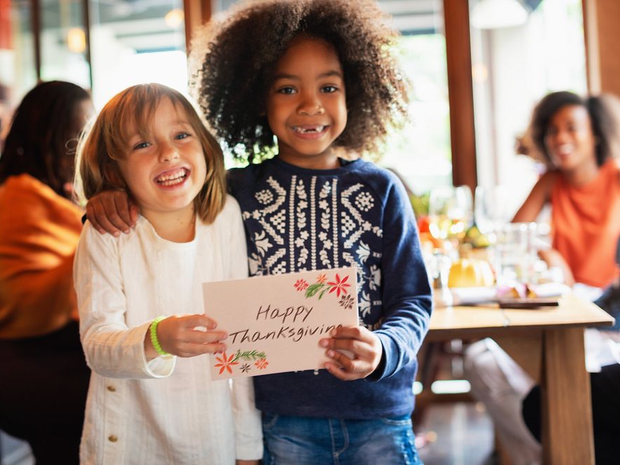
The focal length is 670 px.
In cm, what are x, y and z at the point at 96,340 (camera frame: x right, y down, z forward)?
(-38, 19, 117)

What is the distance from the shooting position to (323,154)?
1.46 m

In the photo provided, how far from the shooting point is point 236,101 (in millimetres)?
1553

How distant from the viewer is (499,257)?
208 cm

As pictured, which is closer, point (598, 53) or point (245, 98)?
point (245, 98)

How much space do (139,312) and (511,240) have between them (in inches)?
48.7

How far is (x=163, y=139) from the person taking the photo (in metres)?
1.28

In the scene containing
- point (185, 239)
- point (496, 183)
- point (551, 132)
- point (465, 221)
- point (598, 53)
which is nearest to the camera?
point (185, 239)

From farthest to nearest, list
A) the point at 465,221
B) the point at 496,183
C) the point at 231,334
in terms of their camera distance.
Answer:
the point at 496,183, the point at 465,221, the point at 231,334

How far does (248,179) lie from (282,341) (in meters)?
0.43

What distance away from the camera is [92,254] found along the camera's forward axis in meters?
1.25

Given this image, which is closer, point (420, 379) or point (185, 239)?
point (185, 239)

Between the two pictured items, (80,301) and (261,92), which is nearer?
(80,301)

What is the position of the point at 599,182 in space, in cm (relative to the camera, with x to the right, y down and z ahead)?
(128, -22, 296)

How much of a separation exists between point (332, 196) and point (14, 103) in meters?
2.62

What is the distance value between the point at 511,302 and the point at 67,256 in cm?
129

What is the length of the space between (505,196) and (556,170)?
444 millimetres

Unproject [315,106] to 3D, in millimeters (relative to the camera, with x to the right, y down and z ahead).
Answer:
(11, -259, 1373)

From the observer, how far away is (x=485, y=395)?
2.29m

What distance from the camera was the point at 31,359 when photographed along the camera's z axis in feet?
6.26

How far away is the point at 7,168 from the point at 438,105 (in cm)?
286

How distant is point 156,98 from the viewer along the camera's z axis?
129 cm

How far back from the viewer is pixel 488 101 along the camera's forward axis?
4.35 meters
